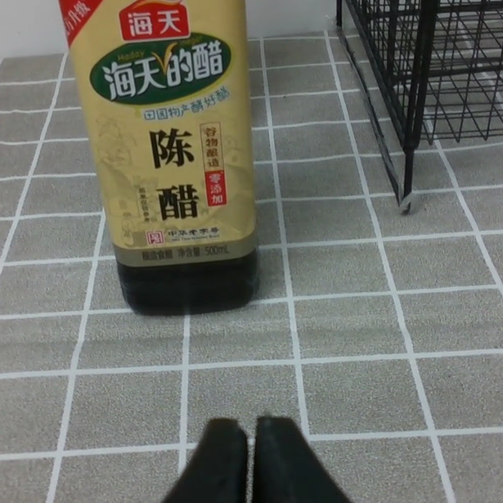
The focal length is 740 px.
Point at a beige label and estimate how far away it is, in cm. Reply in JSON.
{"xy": [159, 47], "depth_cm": 25.3}
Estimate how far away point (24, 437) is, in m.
0.290
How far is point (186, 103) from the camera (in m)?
0.267
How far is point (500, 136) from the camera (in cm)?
43.3
